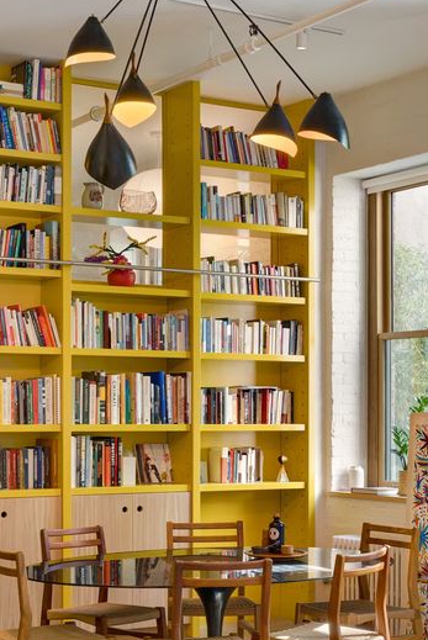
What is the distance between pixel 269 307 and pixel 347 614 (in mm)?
3037

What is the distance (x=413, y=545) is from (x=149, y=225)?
2.77m

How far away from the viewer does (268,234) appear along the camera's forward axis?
833 cm

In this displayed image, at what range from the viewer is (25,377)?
24.2ft

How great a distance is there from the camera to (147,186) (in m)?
7.90

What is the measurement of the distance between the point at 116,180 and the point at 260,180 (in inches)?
133

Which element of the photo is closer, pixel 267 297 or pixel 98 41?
pixel 98 41

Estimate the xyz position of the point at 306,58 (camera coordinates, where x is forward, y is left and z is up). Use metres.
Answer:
(7.22, -0.56, 1.59)

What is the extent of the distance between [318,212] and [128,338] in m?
1.74

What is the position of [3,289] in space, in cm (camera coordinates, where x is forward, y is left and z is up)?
(733, 132, 19)

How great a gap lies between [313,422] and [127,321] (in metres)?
1.56

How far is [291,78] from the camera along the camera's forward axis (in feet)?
25.2

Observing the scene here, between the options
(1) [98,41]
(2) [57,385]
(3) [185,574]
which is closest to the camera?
(1) [98,41]

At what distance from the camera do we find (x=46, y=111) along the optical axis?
7309mm

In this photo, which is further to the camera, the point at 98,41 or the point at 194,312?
the point at 194,312

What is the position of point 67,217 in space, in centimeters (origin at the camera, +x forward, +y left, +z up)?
(717, 90, 62)

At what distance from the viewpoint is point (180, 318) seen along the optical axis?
25.1 ft

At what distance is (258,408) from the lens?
7.97 m

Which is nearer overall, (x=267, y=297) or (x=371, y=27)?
(x=371, y=27)

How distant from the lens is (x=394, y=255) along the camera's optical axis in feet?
26.6

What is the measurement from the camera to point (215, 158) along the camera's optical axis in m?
7.89

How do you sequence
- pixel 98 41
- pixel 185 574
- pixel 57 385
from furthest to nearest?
pixel 57 385
pixel 185 574
pixel 98 41

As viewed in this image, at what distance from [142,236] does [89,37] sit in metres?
3.02
